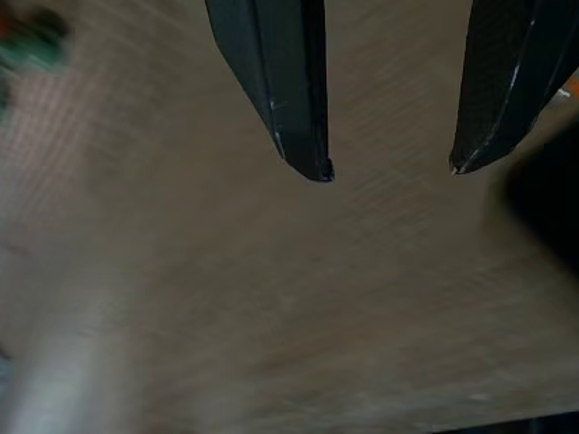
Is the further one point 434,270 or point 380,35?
point 434,270

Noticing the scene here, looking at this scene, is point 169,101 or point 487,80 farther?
point 169,101

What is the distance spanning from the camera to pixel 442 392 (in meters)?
0.452

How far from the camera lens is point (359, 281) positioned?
30.0 cm

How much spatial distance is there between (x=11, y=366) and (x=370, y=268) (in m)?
0.377

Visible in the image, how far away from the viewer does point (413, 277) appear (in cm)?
28.7

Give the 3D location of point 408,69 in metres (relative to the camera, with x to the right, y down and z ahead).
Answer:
(0.037, -0.046, 0.172)

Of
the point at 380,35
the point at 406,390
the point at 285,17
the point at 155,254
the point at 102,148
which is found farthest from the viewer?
the point at 406,390

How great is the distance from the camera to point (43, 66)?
18.9cm

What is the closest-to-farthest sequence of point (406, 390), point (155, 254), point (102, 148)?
1. point (102, 148)
2. point (155, 254)
3. point (406, 390)

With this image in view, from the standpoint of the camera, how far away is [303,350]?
40.3 centimetres

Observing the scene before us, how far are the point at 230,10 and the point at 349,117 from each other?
0.129 m

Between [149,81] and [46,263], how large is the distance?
0.171 meters

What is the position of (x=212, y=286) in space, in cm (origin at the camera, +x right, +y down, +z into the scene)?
(-4.4, 4.0, 32.7)

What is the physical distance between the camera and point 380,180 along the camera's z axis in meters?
0.223

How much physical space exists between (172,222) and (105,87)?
8.6cm

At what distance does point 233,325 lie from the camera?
377 mm

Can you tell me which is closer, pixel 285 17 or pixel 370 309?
pixel 285 17

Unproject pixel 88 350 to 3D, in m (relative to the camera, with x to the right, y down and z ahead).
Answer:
(-0.161, 0.108, 0.460)

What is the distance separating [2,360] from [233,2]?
517 mm

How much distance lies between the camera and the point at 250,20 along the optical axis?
6.5cm

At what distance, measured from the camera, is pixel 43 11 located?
0.565 ft
